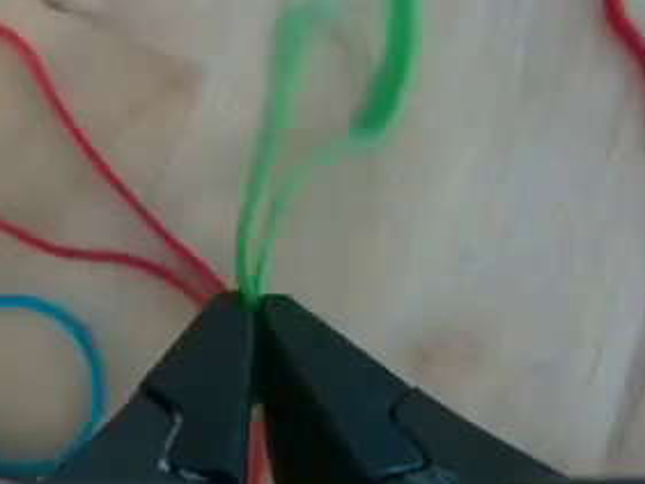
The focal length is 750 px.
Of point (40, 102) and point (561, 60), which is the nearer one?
point (40, 102)

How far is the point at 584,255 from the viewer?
140 millimetres

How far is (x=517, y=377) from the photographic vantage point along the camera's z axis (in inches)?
5.32

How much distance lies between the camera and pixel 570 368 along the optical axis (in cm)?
13.7

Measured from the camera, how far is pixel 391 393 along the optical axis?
77mm

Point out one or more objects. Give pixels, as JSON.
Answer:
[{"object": "green rubber band", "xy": [352, 40]}]

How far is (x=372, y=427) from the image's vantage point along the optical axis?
70 millimetres

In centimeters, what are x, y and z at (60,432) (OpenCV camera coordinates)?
(-4.3, 3.1, 11.8)

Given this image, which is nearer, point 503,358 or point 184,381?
point 184,381

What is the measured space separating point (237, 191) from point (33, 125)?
0.037m

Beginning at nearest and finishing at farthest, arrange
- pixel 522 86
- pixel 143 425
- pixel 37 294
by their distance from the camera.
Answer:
pixel 143 425
pixel 37 294
pixel 522 86

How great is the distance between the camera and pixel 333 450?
0.235ft

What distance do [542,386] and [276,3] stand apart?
81mm

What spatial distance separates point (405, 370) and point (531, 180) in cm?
4.1

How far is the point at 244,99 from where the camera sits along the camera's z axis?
0.131 meters

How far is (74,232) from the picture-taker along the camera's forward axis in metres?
0.122

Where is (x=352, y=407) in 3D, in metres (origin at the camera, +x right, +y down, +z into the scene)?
(0.003, 0.016, 0.073)
